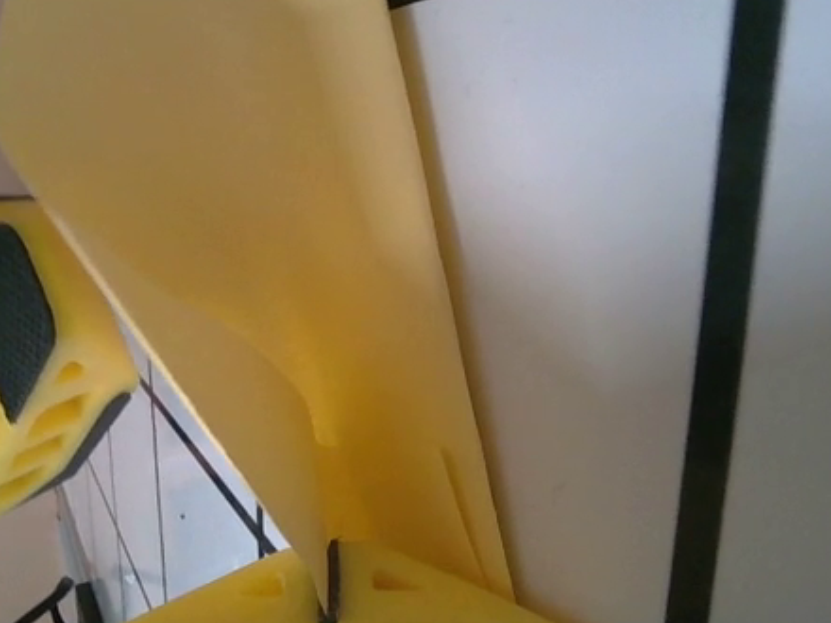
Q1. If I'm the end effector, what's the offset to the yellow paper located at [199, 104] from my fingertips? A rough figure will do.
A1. left by 0.02 metres, up by 0.05 metres and forward by 0.03 metres

